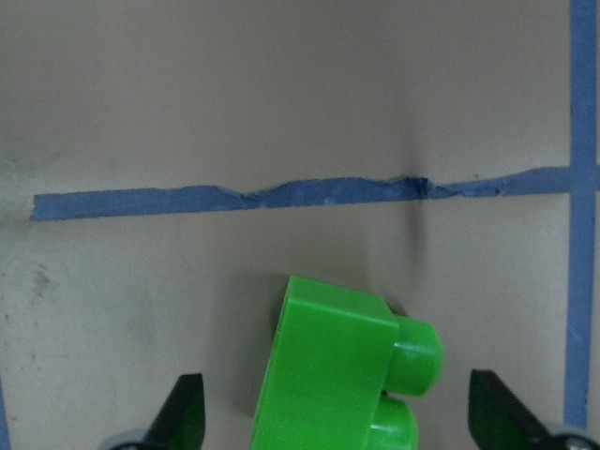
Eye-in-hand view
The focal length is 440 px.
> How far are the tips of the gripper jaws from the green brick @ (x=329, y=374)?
about 2.1 centimetres
